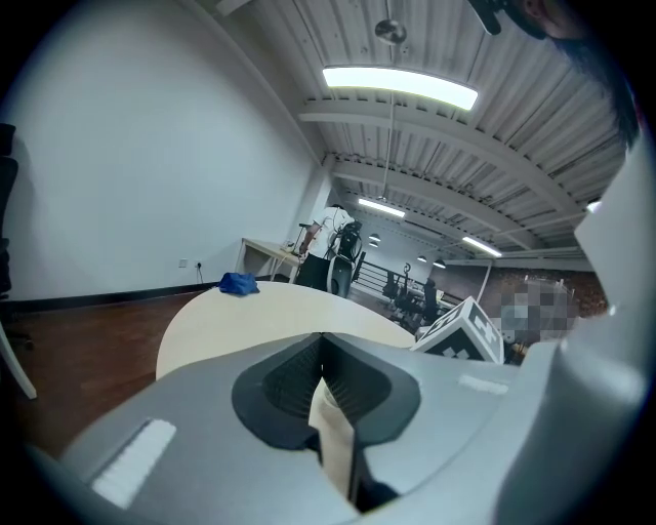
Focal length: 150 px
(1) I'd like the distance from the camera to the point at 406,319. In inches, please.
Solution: roughly 108.5 inches
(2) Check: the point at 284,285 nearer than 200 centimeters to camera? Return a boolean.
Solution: true
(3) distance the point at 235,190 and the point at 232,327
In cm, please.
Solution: roughly 169.4 centimeters
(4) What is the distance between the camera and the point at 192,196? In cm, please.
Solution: roughly 111.2 centimeters
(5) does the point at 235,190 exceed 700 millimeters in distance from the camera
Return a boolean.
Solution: true
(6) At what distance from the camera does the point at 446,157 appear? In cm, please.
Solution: roughly 160.8 centimeters
